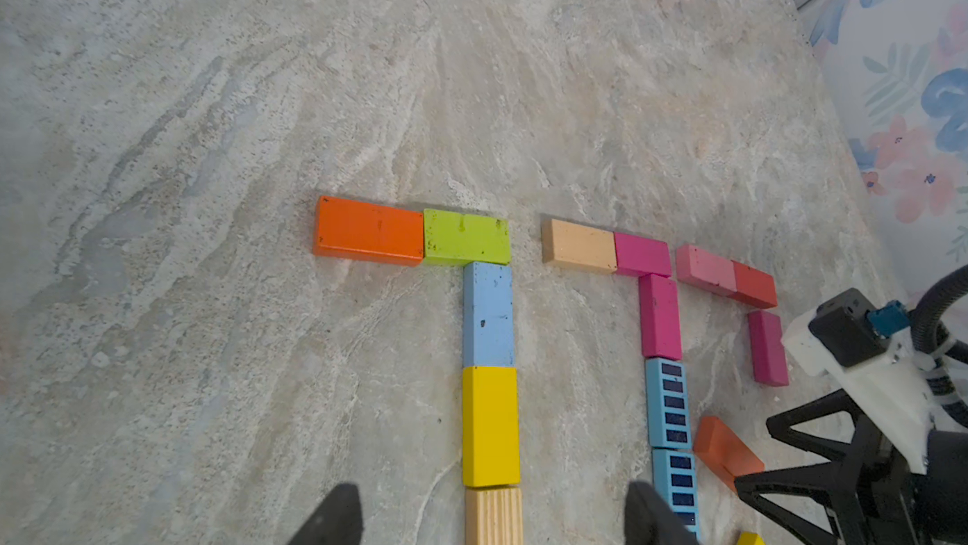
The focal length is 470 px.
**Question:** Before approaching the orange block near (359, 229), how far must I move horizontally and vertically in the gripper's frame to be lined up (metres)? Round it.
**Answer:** 0.08 metres to the left, then 0.03 metres down

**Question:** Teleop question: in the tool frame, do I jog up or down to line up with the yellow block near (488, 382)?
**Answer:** down

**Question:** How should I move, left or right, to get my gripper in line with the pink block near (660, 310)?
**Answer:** right

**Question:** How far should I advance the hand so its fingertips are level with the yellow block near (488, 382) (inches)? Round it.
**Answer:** 6 inches

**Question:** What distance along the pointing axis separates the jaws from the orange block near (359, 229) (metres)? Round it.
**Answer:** 0.18 metres

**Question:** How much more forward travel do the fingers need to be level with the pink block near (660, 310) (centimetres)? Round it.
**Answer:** 24 centimetres

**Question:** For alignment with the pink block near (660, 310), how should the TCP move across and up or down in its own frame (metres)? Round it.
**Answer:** 0.13 metres to the right, then 0.13 metres down

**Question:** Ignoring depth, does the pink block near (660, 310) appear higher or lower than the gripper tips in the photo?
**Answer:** higher

